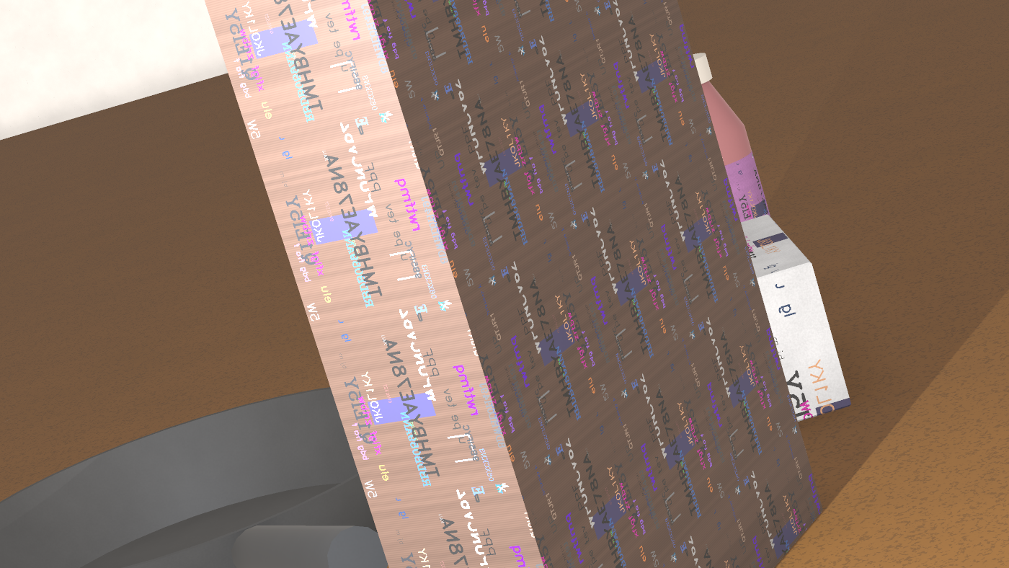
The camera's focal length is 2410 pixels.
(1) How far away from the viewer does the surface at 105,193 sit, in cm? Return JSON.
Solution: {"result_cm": 269.7}
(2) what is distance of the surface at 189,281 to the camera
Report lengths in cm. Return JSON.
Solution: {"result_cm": 192.8}
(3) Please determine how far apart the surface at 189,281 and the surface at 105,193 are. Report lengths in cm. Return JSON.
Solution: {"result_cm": 79.9}
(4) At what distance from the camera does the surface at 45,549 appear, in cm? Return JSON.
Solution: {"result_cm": 116.0}
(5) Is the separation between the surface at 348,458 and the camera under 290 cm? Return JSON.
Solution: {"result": true}
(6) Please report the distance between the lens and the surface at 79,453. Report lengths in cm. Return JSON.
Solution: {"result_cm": 143.2}
